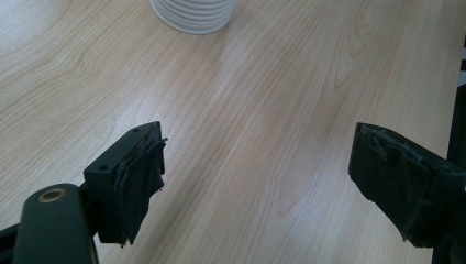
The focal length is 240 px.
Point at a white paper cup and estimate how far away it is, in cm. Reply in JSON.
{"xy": [196, 17], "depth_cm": 18.3}
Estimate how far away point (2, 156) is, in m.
0.138
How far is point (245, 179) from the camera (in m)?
0.169
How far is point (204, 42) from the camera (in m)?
0.199
